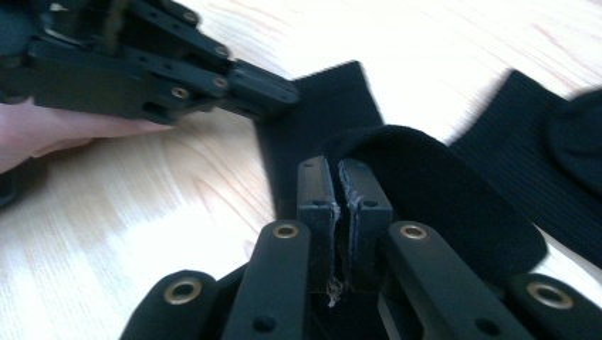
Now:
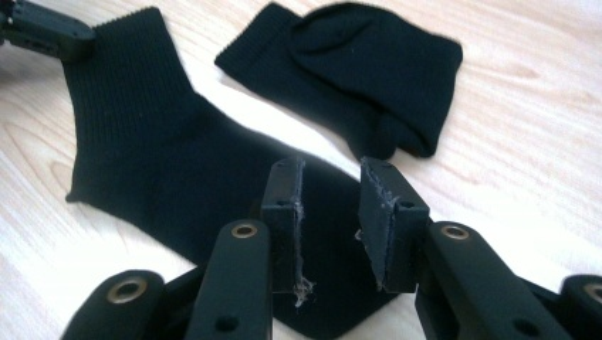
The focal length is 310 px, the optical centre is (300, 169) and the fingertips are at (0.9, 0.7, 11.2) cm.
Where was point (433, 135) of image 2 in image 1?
out of view
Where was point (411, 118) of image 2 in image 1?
out of view
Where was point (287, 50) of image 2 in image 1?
[545, 145]
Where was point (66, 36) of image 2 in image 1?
[275, 100]
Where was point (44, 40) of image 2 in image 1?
[255, 106]
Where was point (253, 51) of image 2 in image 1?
[493, 138]
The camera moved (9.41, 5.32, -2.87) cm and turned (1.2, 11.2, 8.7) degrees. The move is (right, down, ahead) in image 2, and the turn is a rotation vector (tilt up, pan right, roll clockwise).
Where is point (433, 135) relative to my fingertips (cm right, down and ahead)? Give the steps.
In image 1: out of view, so can't triangulate
Estimated depth ≈ 16.6 cm
Right of the camera = (x − centre x) × depth / focal length = (433 − 300) × 16.6 / 310 = 7.1 cm
Down from the camera = (y − centre y) × depth / focal length = (135 − 169) × 16.6 / 310 = -1.8 cm
From the fingertips = (right, down, depth) − fingertips = (7.1, -1.8, 16.6) − (0.9, 0.7, 11.2) = (6.2, -2.5, 5.4) cm
Between the fingers? no
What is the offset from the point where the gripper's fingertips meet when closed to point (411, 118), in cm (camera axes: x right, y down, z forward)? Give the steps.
In image 1: out of view, so can't triangulate
Estimated depth ≈ 16.8 cm
Right of the camera = (x − centre x) × depth / focal length = (411 − 300) × 16.8 / 310 = 6.0 cm
Down from the camera = (y − centre y) × depth / focal length = (118 − 169) × 16.8 / 310 = -2.8 cm
From the fingertips = (right, down, depth) − fingertips = (6.0, -2.8, 16.8) − (0.9, 0.7, 11.2) = (5.1, -3.5, 5.6) cm
Between the fingers? no
